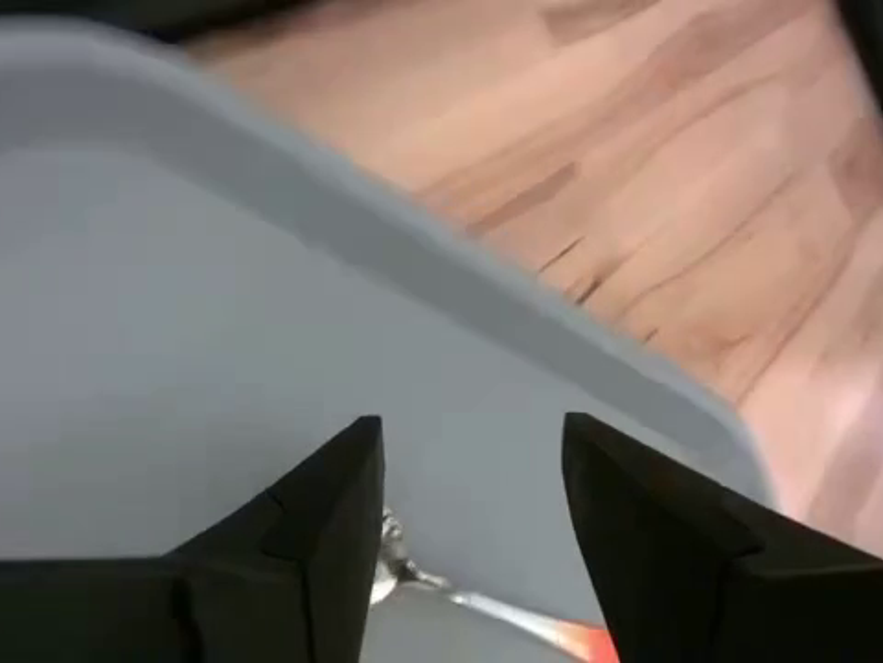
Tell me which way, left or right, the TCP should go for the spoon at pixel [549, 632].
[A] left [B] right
B
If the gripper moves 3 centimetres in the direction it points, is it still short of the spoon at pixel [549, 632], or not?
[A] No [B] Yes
B
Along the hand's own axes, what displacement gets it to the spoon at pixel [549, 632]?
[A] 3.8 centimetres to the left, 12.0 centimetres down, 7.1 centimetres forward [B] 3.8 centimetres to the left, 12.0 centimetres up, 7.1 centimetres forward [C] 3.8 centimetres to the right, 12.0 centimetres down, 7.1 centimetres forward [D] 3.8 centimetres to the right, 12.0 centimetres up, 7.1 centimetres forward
C
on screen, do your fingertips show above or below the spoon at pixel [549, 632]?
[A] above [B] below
A
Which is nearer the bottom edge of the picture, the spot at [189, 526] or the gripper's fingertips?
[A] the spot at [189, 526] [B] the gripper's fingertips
A
